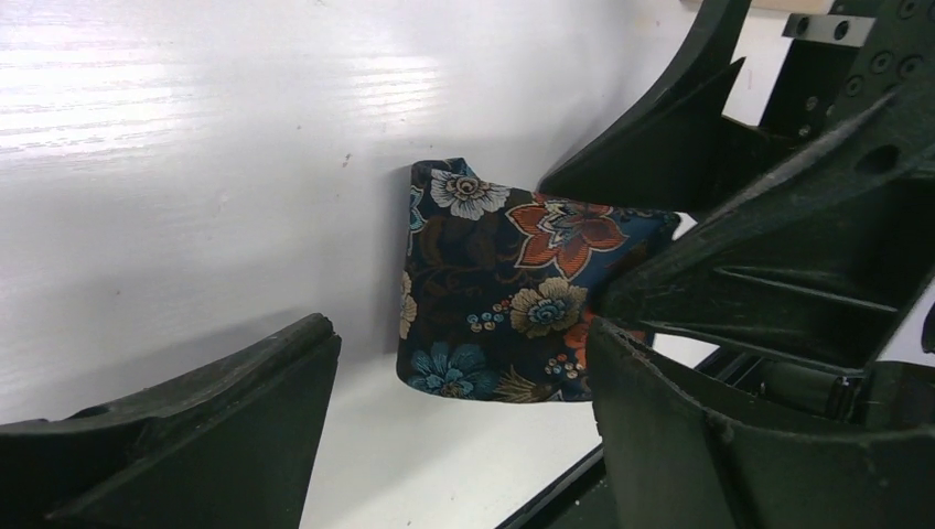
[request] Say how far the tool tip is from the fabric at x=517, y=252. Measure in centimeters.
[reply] about 2.8 cm
